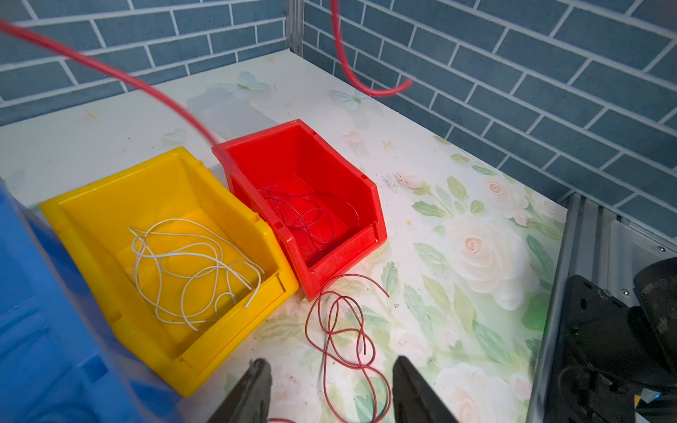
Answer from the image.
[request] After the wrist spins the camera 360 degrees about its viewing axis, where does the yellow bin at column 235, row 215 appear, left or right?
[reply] left
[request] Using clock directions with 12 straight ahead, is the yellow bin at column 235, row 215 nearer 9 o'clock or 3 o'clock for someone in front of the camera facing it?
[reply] 3 o'clock
